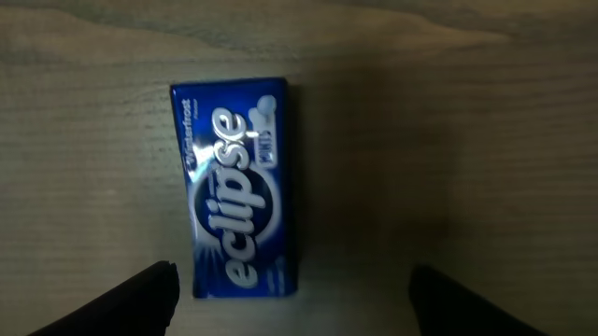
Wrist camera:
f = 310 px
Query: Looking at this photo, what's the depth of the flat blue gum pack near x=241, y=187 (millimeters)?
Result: about 103 millimeters
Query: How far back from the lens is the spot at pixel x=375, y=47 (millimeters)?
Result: about 119 millimeters
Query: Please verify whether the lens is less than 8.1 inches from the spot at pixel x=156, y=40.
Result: yes
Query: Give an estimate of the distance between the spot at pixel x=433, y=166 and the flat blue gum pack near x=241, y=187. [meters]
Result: about 0.077 meters
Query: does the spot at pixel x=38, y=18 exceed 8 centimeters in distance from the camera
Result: yes
